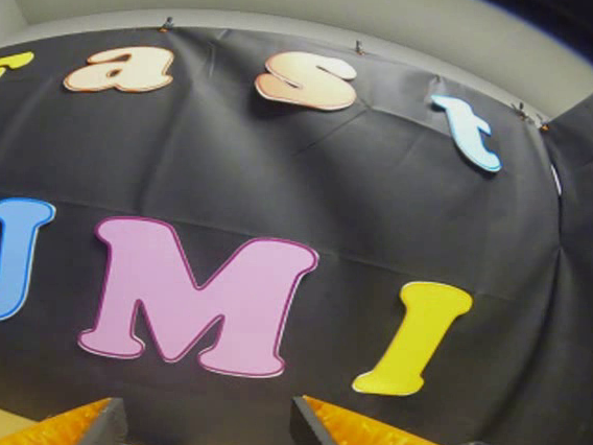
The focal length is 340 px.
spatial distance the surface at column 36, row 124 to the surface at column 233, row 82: 43.4 centimetres
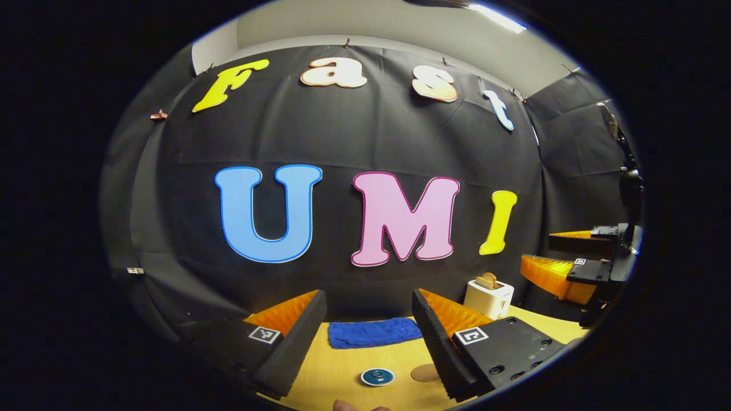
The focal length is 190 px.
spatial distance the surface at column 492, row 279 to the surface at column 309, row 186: 71.8 centimetres
